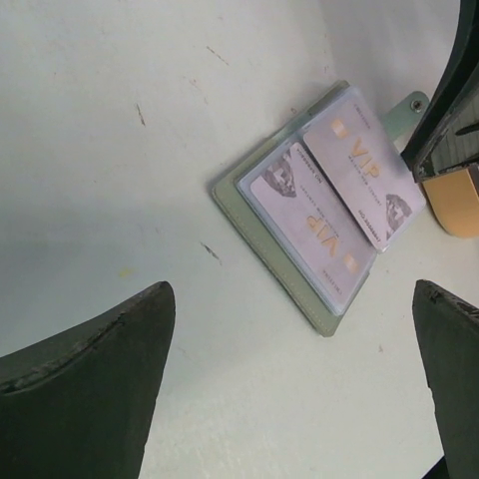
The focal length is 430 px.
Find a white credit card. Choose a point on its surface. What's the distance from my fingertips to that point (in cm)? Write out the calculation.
Where the fingertips would meet: at (293, 292), depth ≈ 14.9 cm
White credit card: at (352, 149), depth ≈ 28.0 cm
Forward = object depth − fingertip depth = 28.0 − 14.9 = 13.1 cm
Right of the fingertips ≈ 3.8 cm
Down from the fingertips ≈ -7.8 cm
Total distance = √(forward² + right² + down²) = √(13.1² + 3.8² + (-7.8)²) = 15.7 cm
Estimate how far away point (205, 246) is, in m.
0.205
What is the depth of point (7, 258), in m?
0.149
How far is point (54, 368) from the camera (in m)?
0.077
